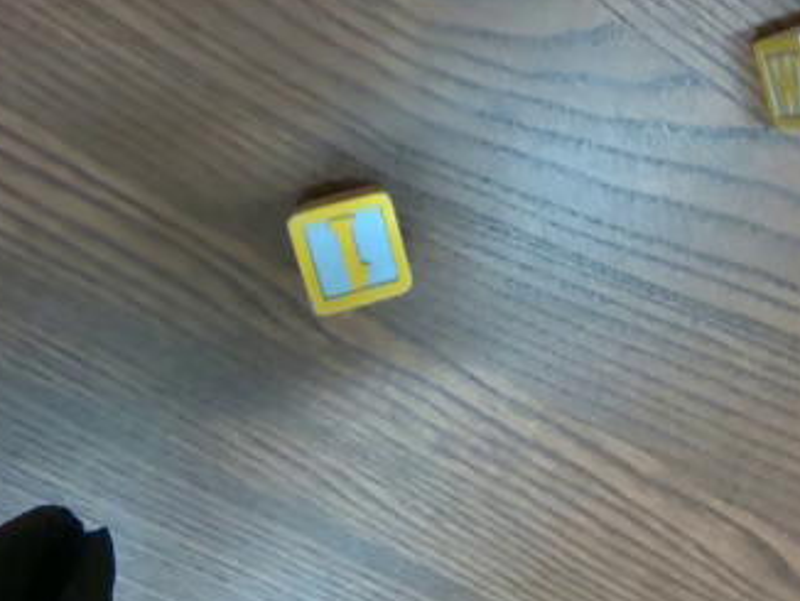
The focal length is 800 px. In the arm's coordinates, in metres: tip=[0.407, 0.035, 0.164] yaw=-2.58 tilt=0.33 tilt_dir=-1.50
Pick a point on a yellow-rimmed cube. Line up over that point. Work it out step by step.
Yellow-rimmed cube: pixel (344, 234)
Spot straight below the gripper: (389, 294)
Offset right in the picture: about -0.015 m
Offset up in the picture: about 0.023 m
Picture right, in the arm's axes = (cos(yaw), sin(yaw)) = (cos(-2.58), sin(-2.58)) = (-0.846, -0.533)
Picture up, in the arm's axes = (-sin(yaw), cos(yaw)) = (0.533, -0.846)
Move = offset right * picture right + offset up * picture up = -0.015 * (-0.846, -0.533) + 0.023 * (0.533, -0.846) = (0.025, -0.011) m
Target = tip + move = (0.407, 0.035) + (0.025, -0.011) = (0.432, 0.024) m
Length of the move = sqrt(0.025^2 + (-0.011)^2) = 0.027 m
Lined up before moving (within 0.02 m)? 0.027 >= 0.02, so no
